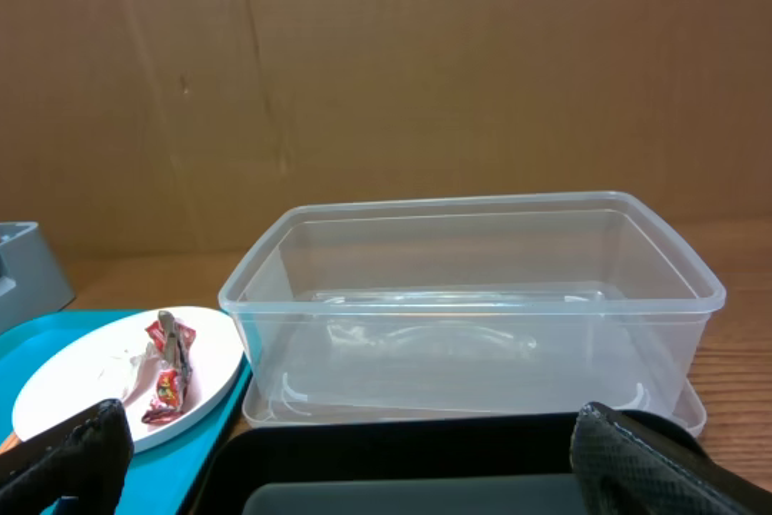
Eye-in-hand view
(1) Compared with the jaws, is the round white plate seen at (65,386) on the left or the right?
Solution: Left
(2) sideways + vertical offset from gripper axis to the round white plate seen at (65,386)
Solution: Left by 24.9 centimetres, down by 20.0 centimetres
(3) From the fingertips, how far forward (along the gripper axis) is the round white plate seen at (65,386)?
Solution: 24.4 centimetres
